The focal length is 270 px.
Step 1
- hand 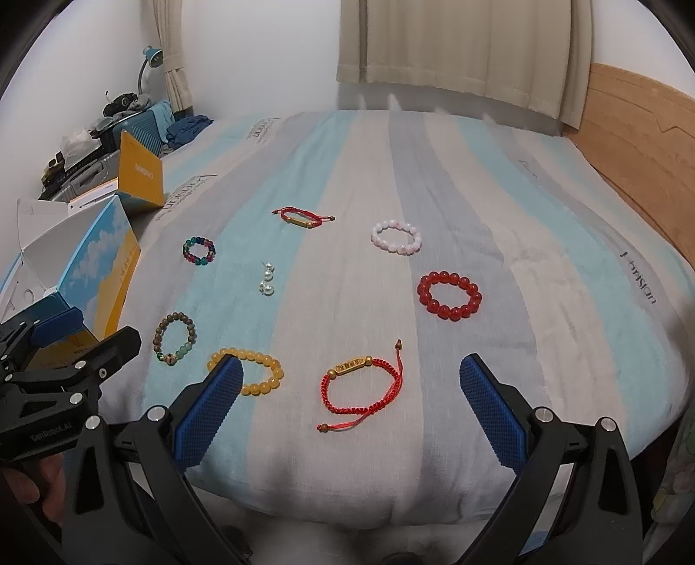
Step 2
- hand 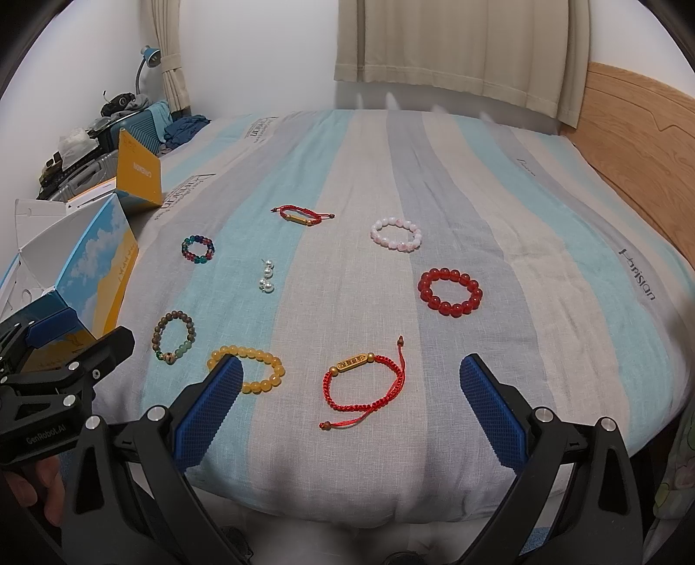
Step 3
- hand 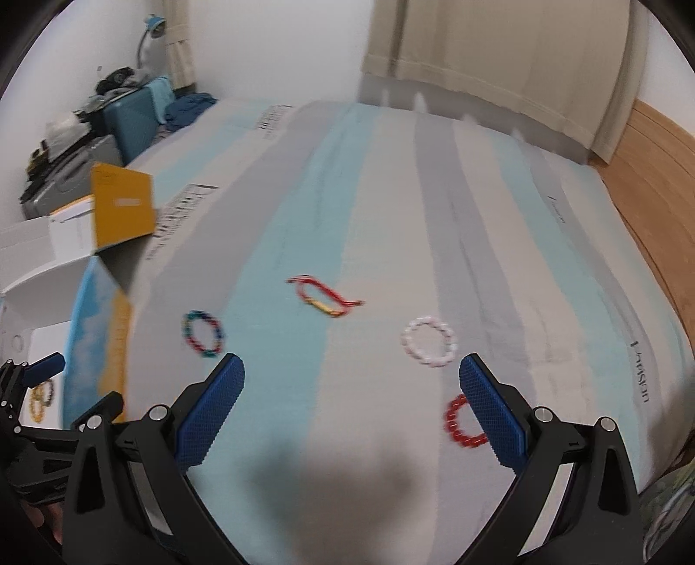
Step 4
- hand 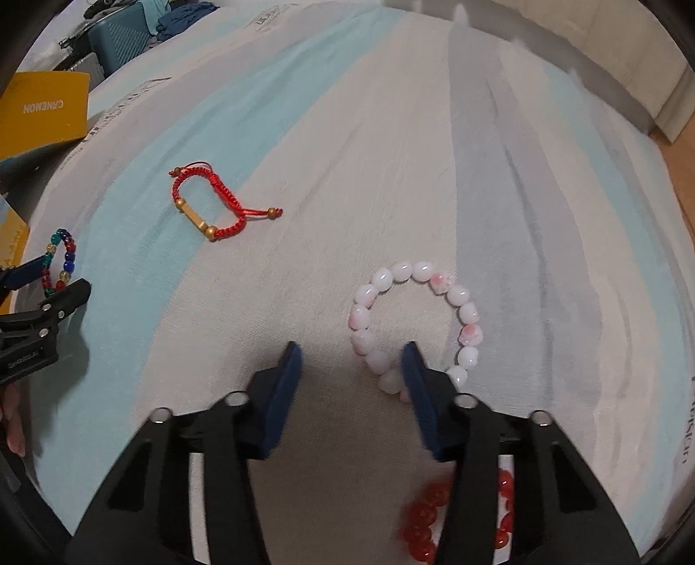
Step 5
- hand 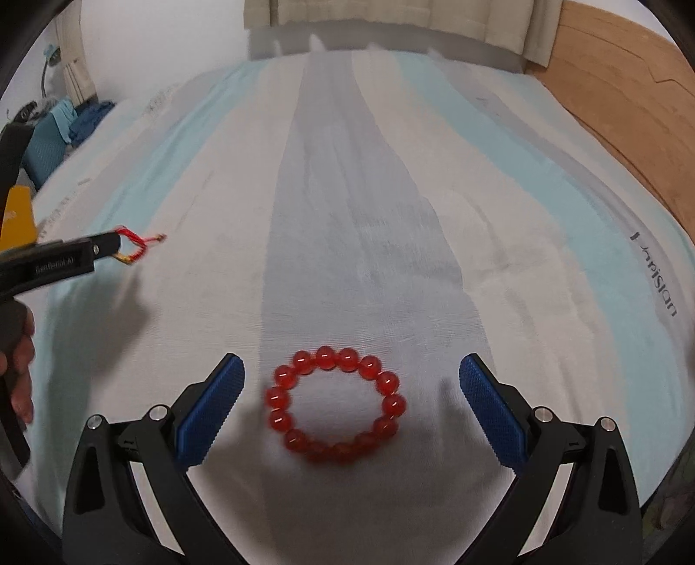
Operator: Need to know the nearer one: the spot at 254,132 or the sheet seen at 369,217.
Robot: sheet seen at 369,217
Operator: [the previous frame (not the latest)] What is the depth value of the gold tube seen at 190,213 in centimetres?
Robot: 14.1
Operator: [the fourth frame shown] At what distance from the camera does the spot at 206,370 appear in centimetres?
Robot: 11.6
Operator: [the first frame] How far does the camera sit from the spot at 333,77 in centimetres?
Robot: 98.8
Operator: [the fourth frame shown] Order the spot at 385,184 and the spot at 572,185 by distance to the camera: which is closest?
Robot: spot at 385,184
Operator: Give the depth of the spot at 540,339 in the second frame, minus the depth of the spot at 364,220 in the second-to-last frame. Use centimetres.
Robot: 8.7
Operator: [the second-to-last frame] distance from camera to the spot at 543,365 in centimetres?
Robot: 13.3
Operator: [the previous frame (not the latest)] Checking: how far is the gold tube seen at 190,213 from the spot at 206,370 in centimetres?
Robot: 9.6
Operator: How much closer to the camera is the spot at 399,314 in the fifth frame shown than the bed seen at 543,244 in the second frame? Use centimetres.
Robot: 20.1
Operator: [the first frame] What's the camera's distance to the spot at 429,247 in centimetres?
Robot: 36.9
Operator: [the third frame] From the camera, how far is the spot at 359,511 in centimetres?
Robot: 20.2
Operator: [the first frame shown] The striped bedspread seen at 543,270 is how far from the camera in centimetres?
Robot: 33.3
